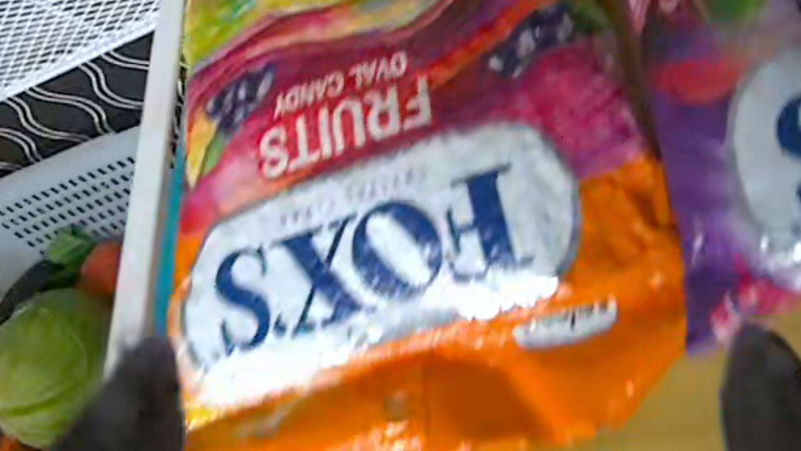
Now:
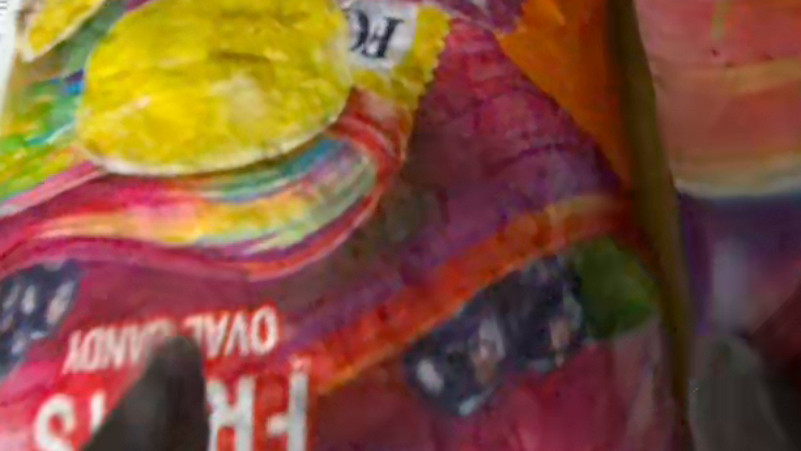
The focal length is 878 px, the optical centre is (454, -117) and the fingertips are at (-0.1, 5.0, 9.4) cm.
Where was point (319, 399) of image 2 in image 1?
[436, 87]
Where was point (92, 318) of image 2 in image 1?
[289, 84]
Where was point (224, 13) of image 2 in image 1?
out of view
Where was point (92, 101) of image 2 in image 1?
out of view
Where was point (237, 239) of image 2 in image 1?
[376, 26]
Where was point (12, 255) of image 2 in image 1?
[222, 77]
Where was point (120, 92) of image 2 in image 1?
out of view
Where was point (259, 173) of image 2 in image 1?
out of view
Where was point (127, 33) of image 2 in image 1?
out of view
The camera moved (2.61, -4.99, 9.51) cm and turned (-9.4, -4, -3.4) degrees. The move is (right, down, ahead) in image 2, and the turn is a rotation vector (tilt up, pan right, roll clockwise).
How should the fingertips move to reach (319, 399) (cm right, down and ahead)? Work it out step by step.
In image 1: (436, 87)
Lens distortion: small
With the camera's turn undone = (436, 87) rotated by (9.4, 4, 3.4) degrees = (490, -60)
Parallax in y = -60 - 399 = -459 px
Pixels from centre = -60 - (-117) = 57 px
Depth = (focal length * move down - pixels from centre * move ahead) / parallax = (878 * (-4.99) - 57 * 9.51) / (-459) = (-4381.22 - 542.07) / (-459) = -4923.29 / (-459) = 10.7 cm
Right of the camera: about -1.6 cm
Down from the camera: about 5.9 cm
From the fingertips = (right, down, depth) - fingertips = (-1.6, 5.9, 10.7) - (-0.1, 5.0, 9.4) = (-1.5, 0.9, 1.3) cm
Between the fingers? maybe
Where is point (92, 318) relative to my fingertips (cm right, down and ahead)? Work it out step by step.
In image 1: (289, 84)
Lens distortion: small
With the camera's turn undone = (289, 84) rotated by (9.4, 4, 3.4) degrees = (348, -73)
Parallax in y = -73 - 318 = -391 px
Pixels from centre = -73 - (-117) = 44 px
Depth = (focal length * move down - pixels from centre * move ahead) / parallax = (878 * (-4.99) - 44 * 9.51) / (-391) = (-4381.22 - 418.44) / (-391) = -4799.66 / (-391) = 12.3 cm
Right of the camera: about -5.1 cm
Down from the camera: about 5.7 cm
From the fingertips = (right, down, depth) - fingertips = (-5.1, 5.7, 12.3) - (-0.1, 5.0, 9.4) = (-5.0, 0.7, 2.9) cm
Between the fingers? no
